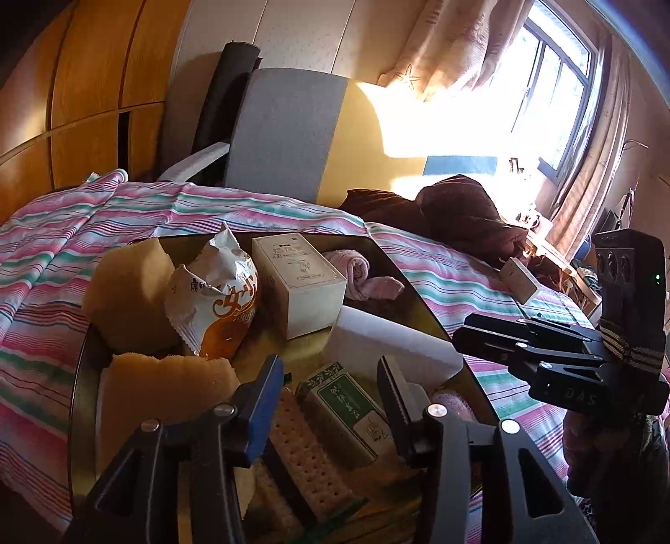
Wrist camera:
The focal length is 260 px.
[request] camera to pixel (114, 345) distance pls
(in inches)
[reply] Around 5.3 in
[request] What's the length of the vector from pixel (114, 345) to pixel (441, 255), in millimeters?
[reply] Around 473 mm
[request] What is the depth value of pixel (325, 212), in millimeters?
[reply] Around 417 mm
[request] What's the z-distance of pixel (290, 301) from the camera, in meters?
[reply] Around 0.178 m
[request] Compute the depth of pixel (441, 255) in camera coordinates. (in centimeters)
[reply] Around 42.9 cm
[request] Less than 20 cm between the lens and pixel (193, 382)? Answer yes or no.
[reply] Yes
